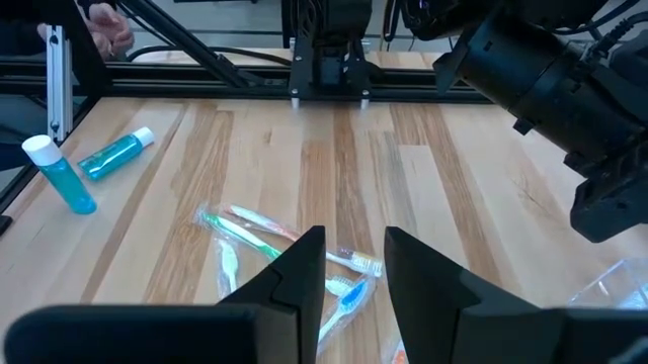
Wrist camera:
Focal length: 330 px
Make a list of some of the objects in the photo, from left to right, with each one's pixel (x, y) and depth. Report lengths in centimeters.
1. blue liquid bottle: [46, 155]; 30.1 cm
2. blue liquid bottle: [96, 166]; 38.1 cm
3. wrapped toothbrush: [227, 256]; 32.3 cm
4. wrapped toothbrush: [229, 228]; 34.4 cm
5. wrapped toothbrush: [338, 315]; 28.7 cm
6. wrapped toothbrush: [357, 262]; 32.2 cm
7. clear plastic container: [625, 286]; 31.4 cm

